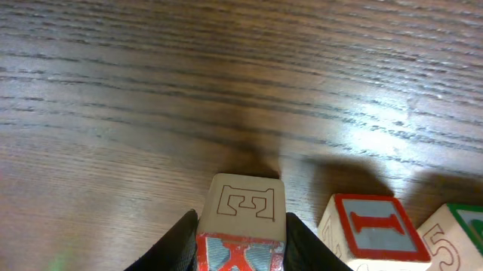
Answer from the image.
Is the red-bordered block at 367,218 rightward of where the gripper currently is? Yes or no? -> yes
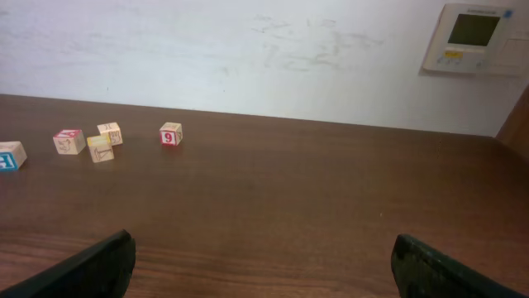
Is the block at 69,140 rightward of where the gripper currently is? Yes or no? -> no
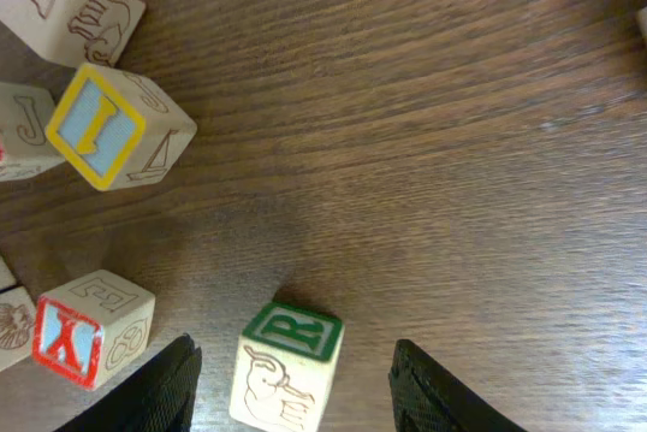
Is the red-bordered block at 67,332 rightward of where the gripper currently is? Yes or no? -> no
